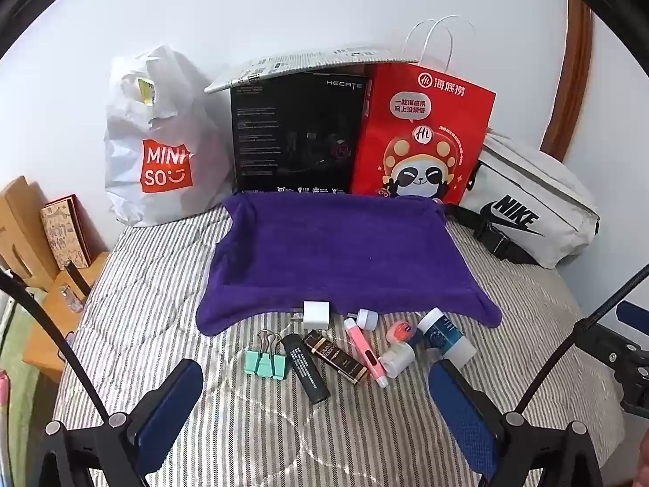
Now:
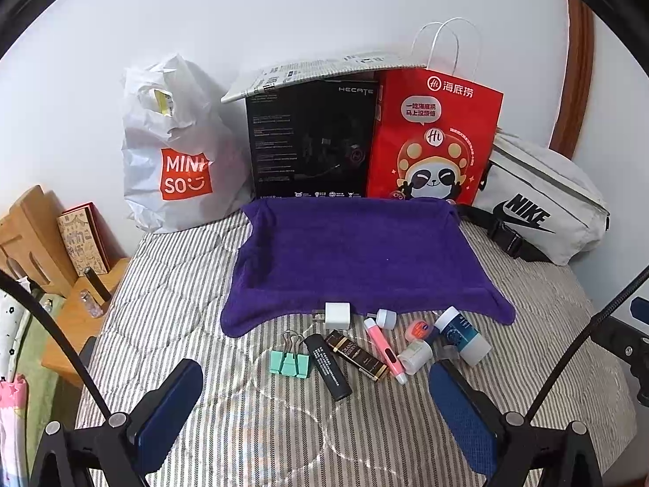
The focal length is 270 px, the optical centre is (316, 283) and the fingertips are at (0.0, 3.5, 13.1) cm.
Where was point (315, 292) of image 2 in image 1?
[295, 290]
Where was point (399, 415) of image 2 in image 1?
[379, 420]
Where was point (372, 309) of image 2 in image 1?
[353, 308]
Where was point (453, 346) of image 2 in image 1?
[437, 349]
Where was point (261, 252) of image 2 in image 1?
[239, 247]
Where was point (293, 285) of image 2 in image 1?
[272, 282]
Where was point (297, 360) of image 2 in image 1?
[273, 361]
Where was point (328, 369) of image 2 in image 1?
[306, 371]
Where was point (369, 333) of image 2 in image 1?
[349, 334]
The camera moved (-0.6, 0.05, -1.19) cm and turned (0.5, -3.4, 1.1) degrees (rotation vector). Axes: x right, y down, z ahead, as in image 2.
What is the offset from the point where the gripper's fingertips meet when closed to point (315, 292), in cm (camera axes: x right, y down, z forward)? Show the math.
Match in image 1: (295, 290)
Lens distortion: small
With the camera's turn undone = (295, 290) rotated by (-0.5, 3.4, -1.1) degrees = (311, 293)
Shift in x = 311 - 315 = -4 px, too small to triangulate
Depth by eye ≈ 31.1 cm
Right of the camera = (x - centre x) * depth / focal length = (315 - 316) * 31.1 / 270 = -0.1 cm
Down from the camera = (y - centre y) * depth / focal length = (292 - 283) * 31.1 / 270 = 1.0 cm
From the fingertips = (right, down, depth) - fingertips = (-0.1, 1.0, 31.1) - (0.0, 3.5, 13.1) = (-0.1, -2.5, 18.0) cm
Between the fingers? no
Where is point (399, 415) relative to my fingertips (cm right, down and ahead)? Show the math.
Match in image 1: (379, 420)
Lens distortion: too large to triangulate
Depth by eye ≈ 24.9 cm
Right of the camera ≈ 8.6 cm
Down from the camera ≈ 13.7 cm
From the fingertips = (right, down, depth) - fingertips = (8.6, 13.7, 24.9) - (0.0, 3.5, 13.1) = (8.6, 10.2, 11.8) cm
Between the fingers? no
